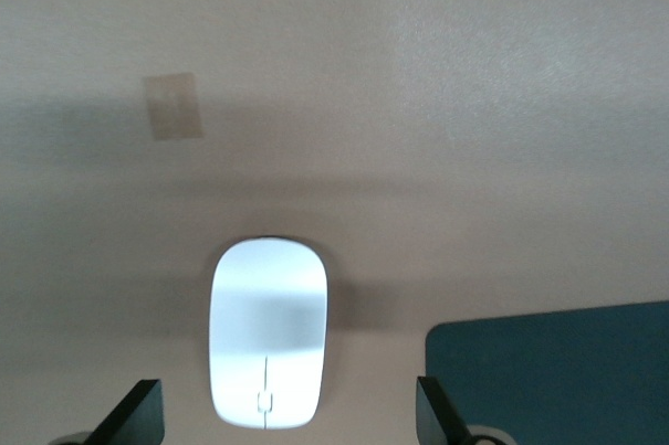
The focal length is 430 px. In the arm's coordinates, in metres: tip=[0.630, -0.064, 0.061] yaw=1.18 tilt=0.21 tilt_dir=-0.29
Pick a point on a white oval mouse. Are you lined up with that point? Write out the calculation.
White oval mouse: at (269, 285)
Going straight down, the gripper lands at: (295, 314)
Offset right in the picture: about -0.013 m
Offset up in the picture: about 0.015 m
Picture right, in the arm's axes = (cos(yaw), sin(yaw)) = (cos(1.18), sin(1.18)) = (0.381, 0.925)
Picture up, in the arm's axes = (-sin(yaw), cos(yaw)) = (-0.925, 0.381)
Move = offset right * picture right + offset up * picture up = -0.013 * (0.381, 0.925) + 0.015 * (-0.925, 0.381) = (-0.019, -0.006) m
Goal = tip + move = (0.630, -0.064) + (-0.019, -0.006) = (0.611, -0.070) m
Distance to move = sqrt((-0.019)^2 + (-0.006)^2) = 0.01992 m
Lined up (within 0.02 m)? 0.01992 < 0.02, so yes
